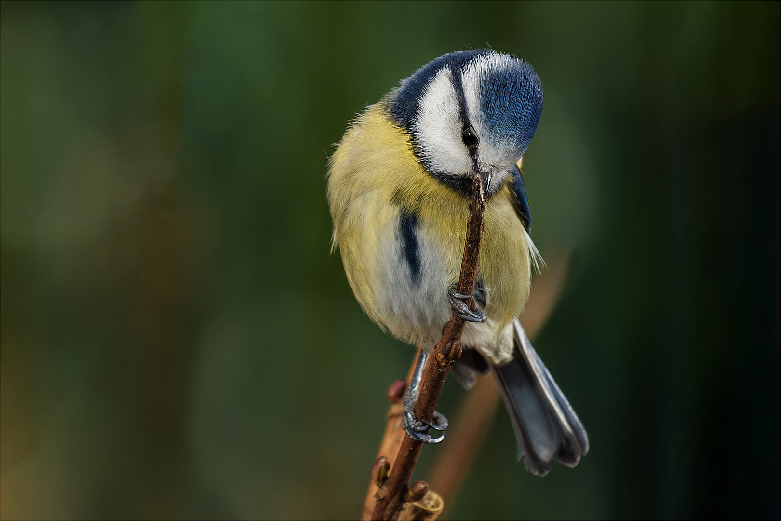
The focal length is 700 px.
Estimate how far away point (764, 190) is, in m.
0.186
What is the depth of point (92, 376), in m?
0.222
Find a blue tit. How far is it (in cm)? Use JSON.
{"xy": [427, 234], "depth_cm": 15.0}
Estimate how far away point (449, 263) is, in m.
0.151
